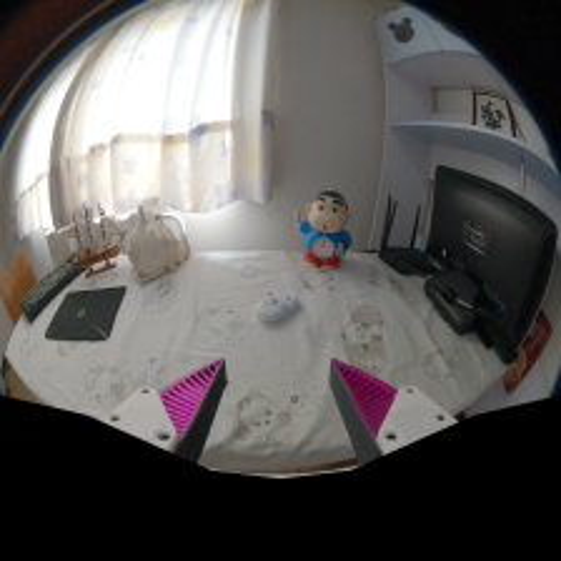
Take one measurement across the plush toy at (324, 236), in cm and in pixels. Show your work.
Actual size ~ 21.6 cm
Opposite edges: (320, 191), (327, 266)
Size in the image = sqrt((327 - 320)**2 + (266 - 191)**2) = 75 px
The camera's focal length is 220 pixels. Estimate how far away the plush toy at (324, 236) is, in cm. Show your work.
Depth = focal length * actual size / size in the image = 220 * 21.6 / 75 = 63.4 cm
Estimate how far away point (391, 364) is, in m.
0.348
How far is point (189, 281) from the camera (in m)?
0.537
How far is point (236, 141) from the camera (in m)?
0.693
